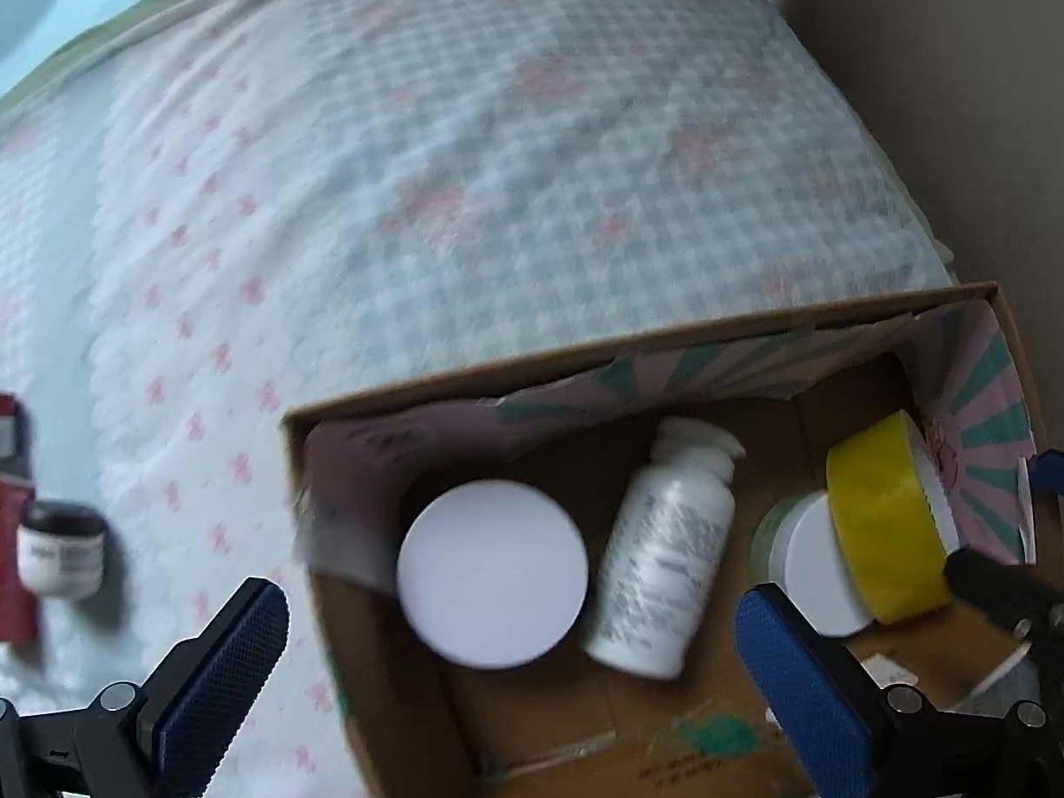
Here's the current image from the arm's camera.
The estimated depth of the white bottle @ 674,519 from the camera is 20.2 centimetres.
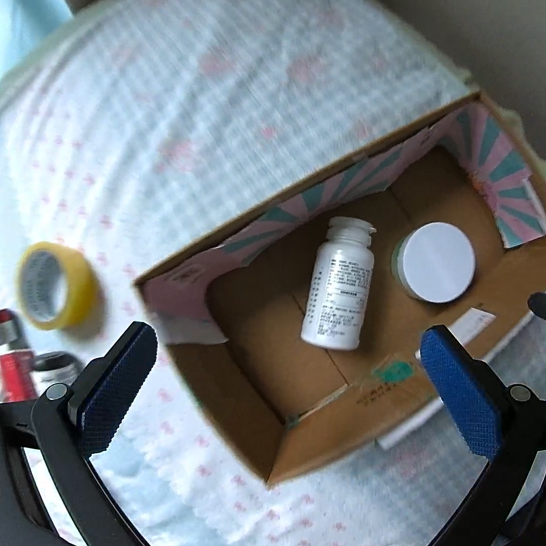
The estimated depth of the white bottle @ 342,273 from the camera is 24.1 centimetres.
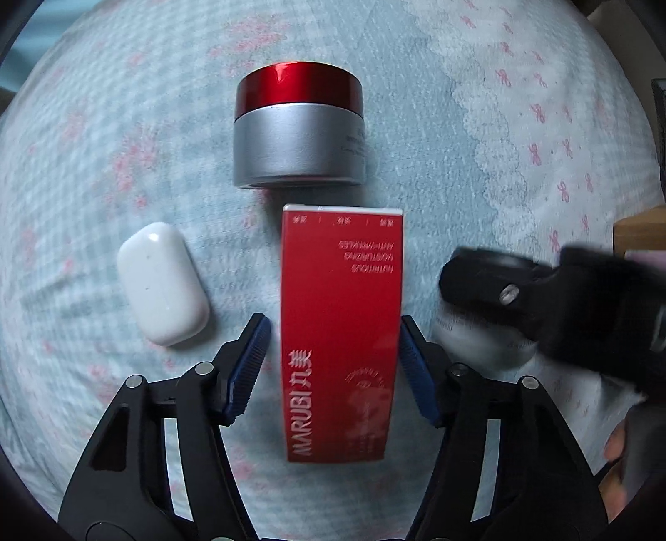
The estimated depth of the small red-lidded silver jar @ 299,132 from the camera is 7.4 centimetres.
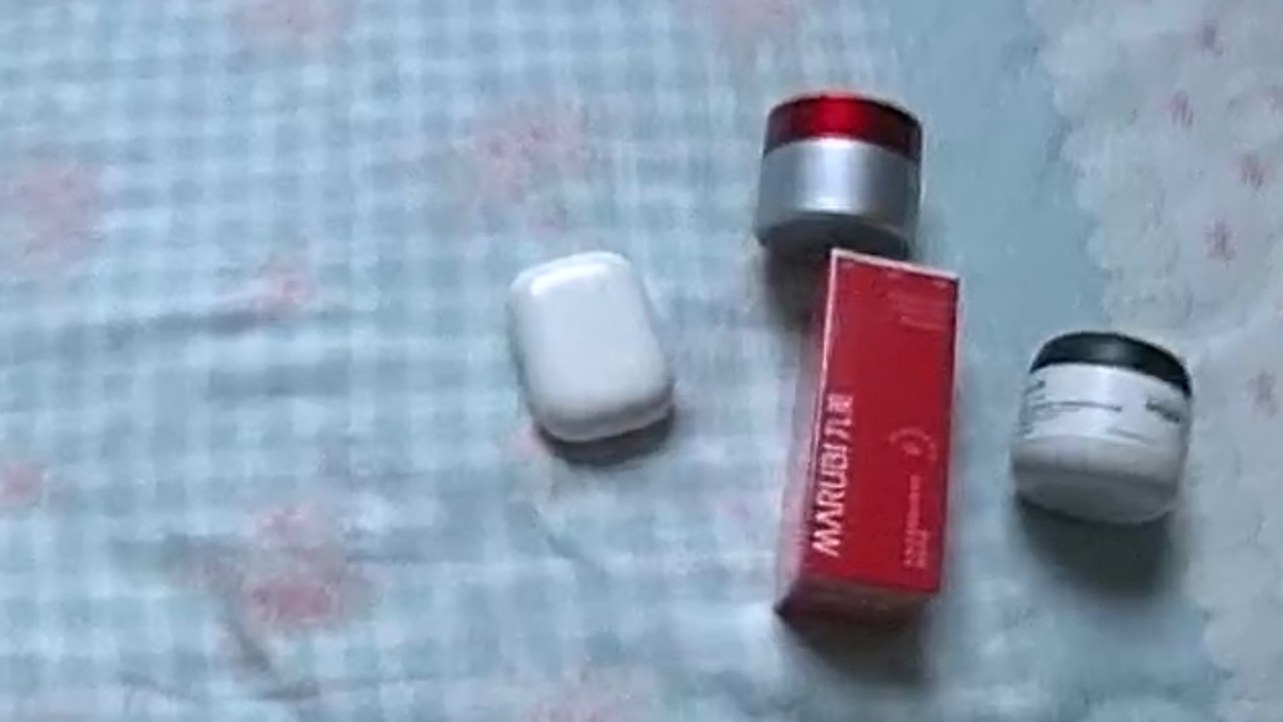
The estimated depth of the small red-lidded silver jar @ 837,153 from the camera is 38.5 centimetres.
